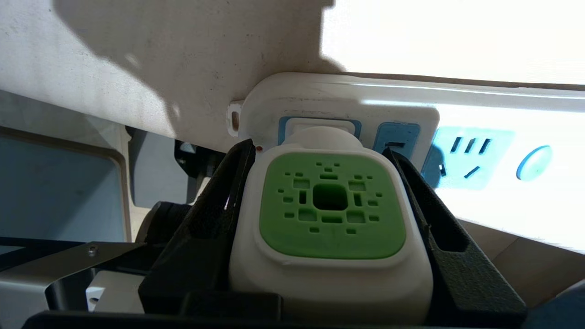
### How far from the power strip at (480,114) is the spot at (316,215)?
109 mm.

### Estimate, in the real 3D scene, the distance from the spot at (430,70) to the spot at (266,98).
87 mm.

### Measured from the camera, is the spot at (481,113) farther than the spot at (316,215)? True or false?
True.

